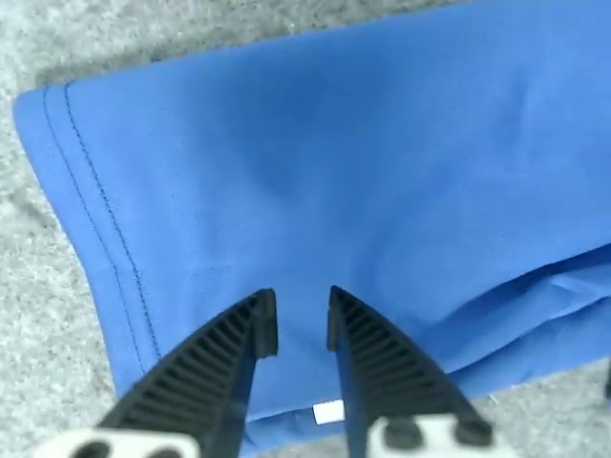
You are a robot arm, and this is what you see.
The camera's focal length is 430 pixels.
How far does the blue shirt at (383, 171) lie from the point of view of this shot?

0.154 meters

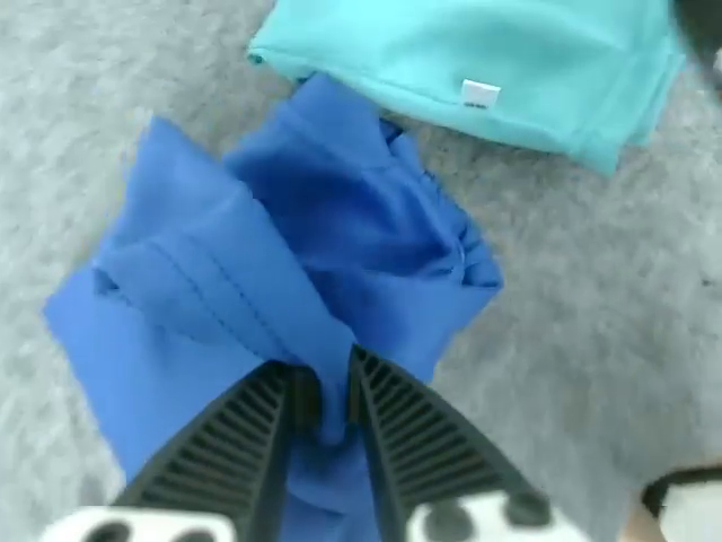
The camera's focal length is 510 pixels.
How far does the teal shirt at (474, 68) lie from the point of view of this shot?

0.203 meters

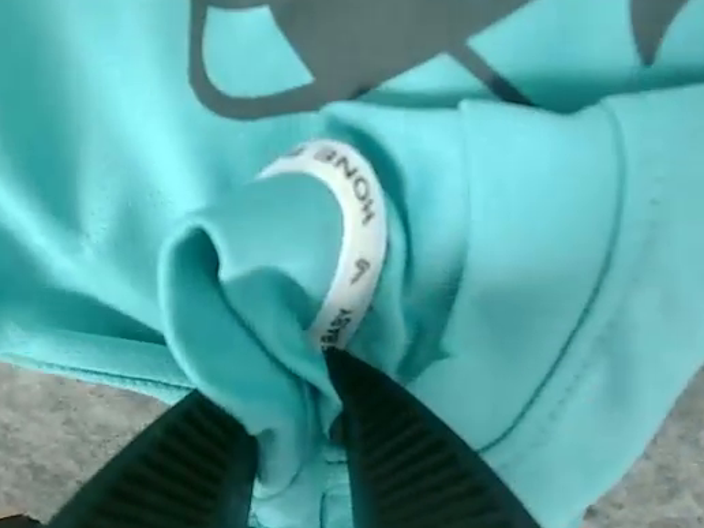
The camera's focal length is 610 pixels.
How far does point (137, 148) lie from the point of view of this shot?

0.115 meters

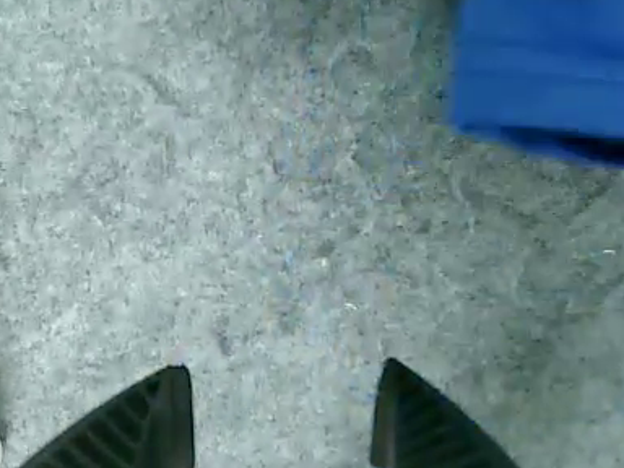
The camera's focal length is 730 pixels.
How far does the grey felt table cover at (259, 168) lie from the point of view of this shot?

0.205 meters

